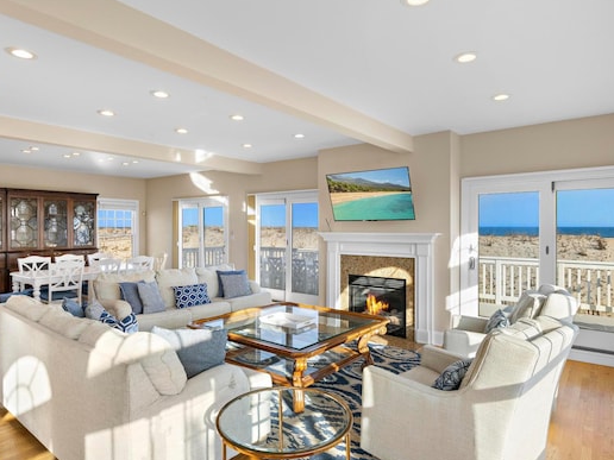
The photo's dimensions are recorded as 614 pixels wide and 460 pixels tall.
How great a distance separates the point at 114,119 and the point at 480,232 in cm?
436

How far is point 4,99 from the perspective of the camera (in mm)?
3343

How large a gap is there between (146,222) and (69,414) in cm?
736

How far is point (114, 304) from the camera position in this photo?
3711mm

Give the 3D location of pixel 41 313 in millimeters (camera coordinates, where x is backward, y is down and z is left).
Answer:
(-2520, 547, 1748)

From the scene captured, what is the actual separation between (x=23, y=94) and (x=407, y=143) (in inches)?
155

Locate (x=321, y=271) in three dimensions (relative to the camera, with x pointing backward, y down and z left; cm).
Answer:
(-580, 61, -21)

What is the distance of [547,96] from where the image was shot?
11.5ft

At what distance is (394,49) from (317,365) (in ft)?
9.08

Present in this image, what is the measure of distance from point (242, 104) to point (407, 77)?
1.53 m

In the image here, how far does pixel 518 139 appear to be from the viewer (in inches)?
178

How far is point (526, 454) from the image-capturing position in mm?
2101

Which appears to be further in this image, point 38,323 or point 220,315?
point 220,315

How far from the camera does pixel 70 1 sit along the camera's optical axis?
1795 mm

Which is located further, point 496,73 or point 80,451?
point 496,73

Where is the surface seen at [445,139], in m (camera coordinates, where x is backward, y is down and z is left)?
(-4.66, -1.07, -1.63)

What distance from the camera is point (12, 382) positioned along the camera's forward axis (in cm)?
266

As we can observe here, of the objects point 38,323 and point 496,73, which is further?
point 496,73

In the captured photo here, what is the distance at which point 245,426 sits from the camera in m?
2.03

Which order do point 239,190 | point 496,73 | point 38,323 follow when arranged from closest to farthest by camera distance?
point 38,323 → point 496,73 → point 239,190

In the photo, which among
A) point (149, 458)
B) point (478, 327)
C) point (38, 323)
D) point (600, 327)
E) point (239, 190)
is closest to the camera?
point (149, 458)

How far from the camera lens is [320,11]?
2.07 metres

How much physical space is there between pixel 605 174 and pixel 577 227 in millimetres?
596
